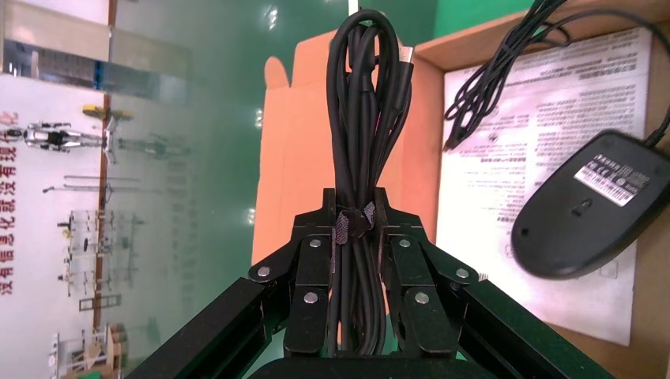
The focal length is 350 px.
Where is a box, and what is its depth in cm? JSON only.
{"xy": [624, 359], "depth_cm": 22.6}
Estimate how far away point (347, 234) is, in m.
0.153
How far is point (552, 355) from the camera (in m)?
0.079
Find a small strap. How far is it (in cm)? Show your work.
Pixel: (355, 223)
Edges: (350, 208), (359, 237)
Apparent size = √((359 − 350)² + (237 − 208)²) = 30 px
Actual size ≈ 1.3 cm
Depth = focal length × actual size / apparent size = 350 × 1.3 / 30 = 15.2 cm
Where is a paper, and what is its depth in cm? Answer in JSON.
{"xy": [510, 166], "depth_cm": 28.3}
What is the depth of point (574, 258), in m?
0.232
